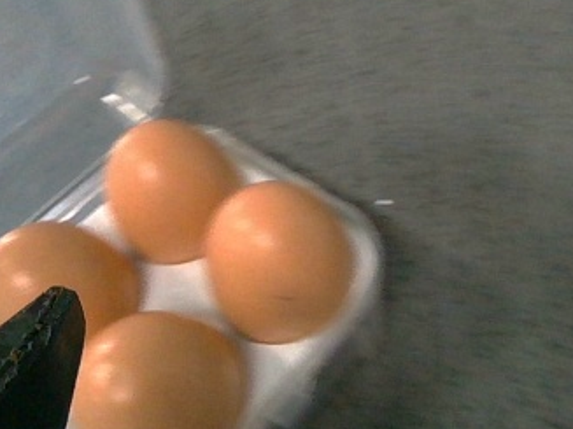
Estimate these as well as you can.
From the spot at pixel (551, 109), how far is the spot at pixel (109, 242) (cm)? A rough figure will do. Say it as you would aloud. sixteen centimetres
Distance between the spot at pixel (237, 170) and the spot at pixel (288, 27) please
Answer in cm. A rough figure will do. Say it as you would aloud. thirteen centimetres
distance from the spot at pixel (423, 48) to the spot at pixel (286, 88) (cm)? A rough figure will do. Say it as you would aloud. six centimetres
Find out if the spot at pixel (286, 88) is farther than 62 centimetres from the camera no
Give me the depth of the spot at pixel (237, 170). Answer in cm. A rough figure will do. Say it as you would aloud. twenty-two centimetres
